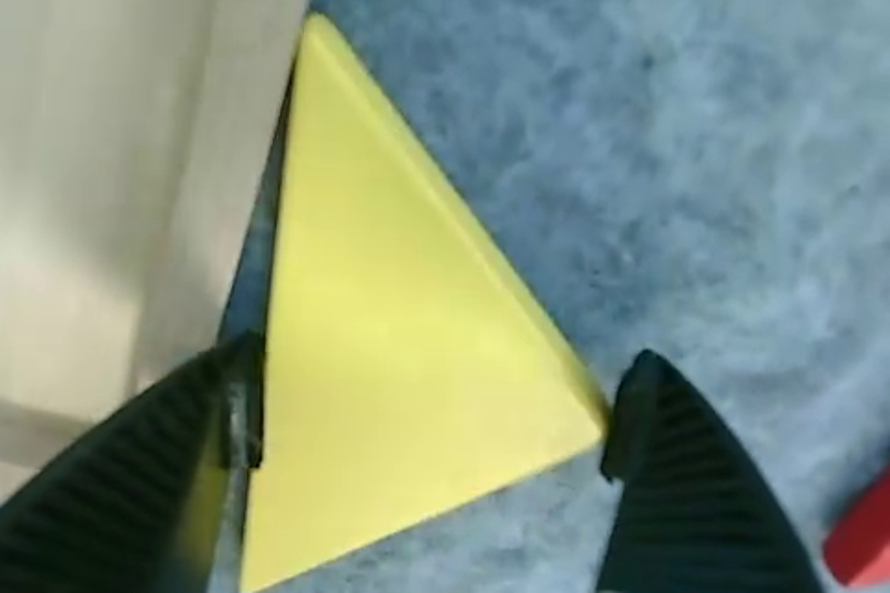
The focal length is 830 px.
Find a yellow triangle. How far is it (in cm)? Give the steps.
Location: (422, 383)
Opposite edges: (271, 303), (559, 334)
Span in pixels = sqrt((559 - 271)**2 + (334 - 303)**2) = 290 px
Real span ~ 3.8 cm
Depth = focal length * real span / span in pixels = 830 * 3.8 / 290 = 10.9 cm
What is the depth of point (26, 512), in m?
0.09
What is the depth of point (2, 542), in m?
0.08
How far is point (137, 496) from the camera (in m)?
0.09
